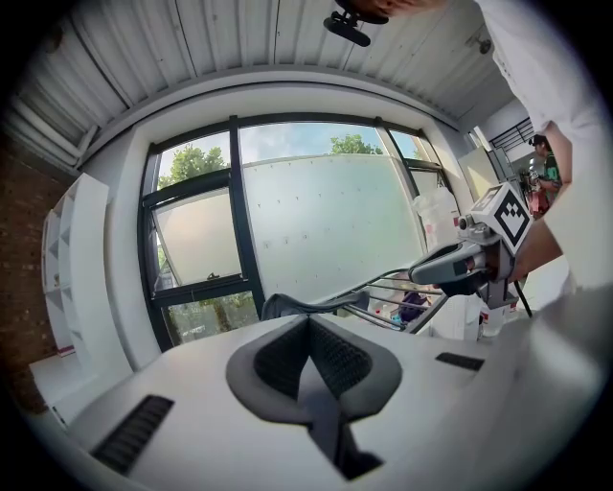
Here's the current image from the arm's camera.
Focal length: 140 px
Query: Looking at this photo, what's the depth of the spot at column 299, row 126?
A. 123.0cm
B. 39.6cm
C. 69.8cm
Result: A
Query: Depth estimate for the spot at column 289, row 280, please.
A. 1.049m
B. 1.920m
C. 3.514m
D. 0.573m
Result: A
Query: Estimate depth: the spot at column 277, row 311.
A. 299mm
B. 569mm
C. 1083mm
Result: B
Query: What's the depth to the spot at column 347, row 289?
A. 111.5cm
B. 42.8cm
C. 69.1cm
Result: A
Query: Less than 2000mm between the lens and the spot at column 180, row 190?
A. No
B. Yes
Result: B
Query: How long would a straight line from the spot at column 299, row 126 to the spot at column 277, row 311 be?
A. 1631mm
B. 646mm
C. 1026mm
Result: A
